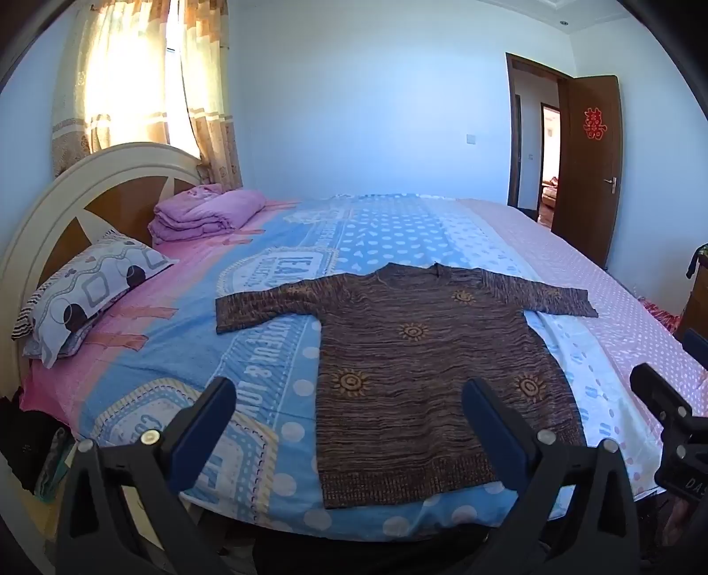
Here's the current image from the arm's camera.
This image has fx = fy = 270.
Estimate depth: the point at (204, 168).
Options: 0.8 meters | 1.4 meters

1.4 meters

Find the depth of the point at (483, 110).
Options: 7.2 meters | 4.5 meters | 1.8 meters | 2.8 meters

1.8 meters

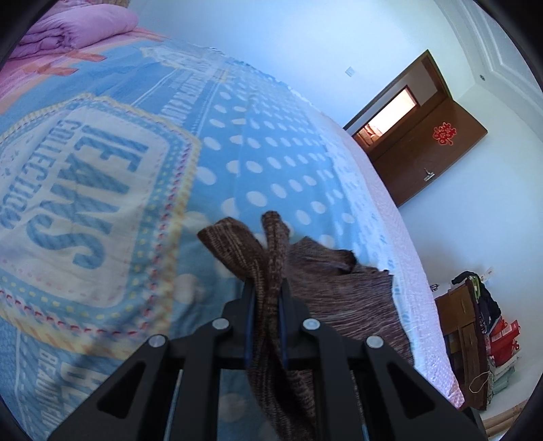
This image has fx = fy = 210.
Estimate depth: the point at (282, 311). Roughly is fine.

0.1 meters

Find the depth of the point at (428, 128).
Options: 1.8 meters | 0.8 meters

1.8 meters

